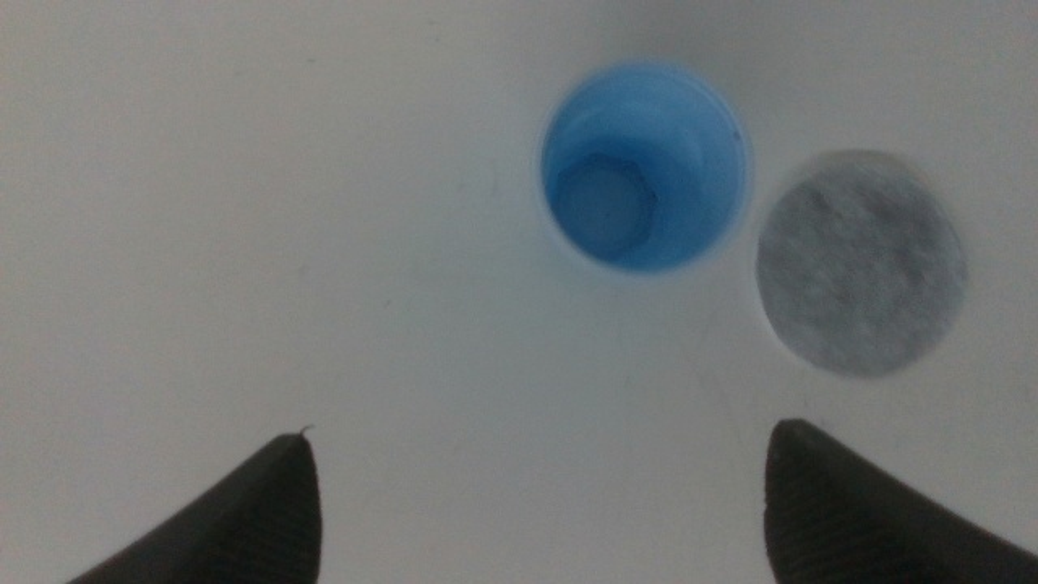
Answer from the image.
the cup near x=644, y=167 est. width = 7 cm
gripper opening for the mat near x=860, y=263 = 9 cm
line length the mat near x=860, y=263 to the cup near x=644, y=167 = 10 cm
